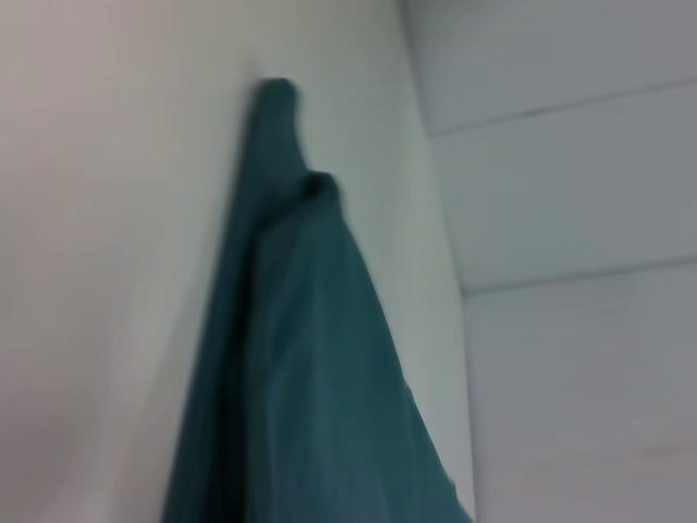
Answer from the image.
**Question:** Need depth of the surface at (68, 454) from the camera. Tell me briefly.
**Answer:** Looks like 15.2 cm.

**Question:** How far does the camera sit from the surface at (542, 481)? Tell me briefly.
**Answer:** Close to 98.1 cm.

**Question:** Nearer to camera: the surface at (45, 471), or the surface at (88, 276)? Answer in a sentence.
**Answer:** It's the surface at (45, 471).

**Question:** Would the surface at (501, 209) be more than 80 cm from the camera in this shot? (yes/no)
**Answer:** Yes

**Question:** Give me the range from the camera to the surface at (669, 223). Answer in a sentence.
**Answer:** The surface at (669, 223) sits about 115.3 cm away.

**Question:** How far from the camera would you say the surface at (440, 258) is? Answer in a sentence.
**Answer:** The camera is 101.0 cm from the surface at (440, 258).

